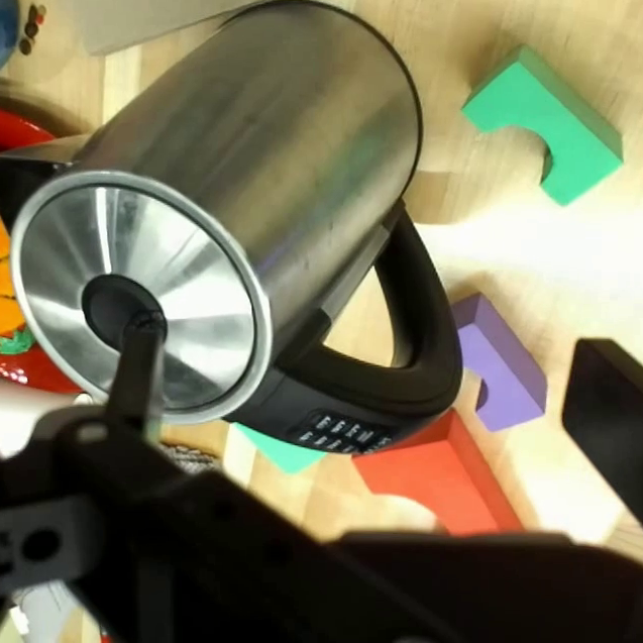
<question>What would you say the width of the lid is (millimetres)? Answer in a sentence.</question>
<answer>Measured across, the lid comes to 113 millimetres.</answer>
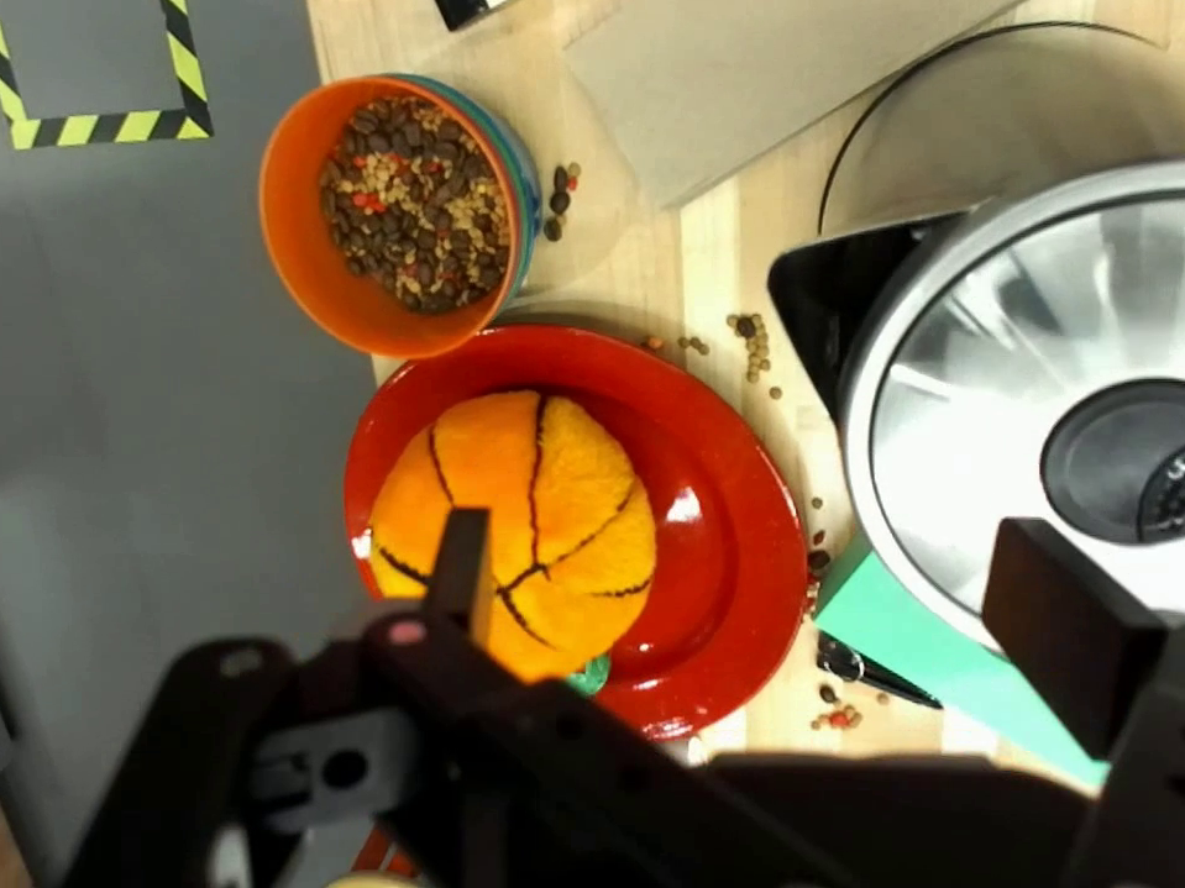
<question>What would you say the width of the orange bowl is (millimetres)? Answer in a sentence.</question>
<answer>Measured across, the orange bowl comes to 119 millimetres.</answer>
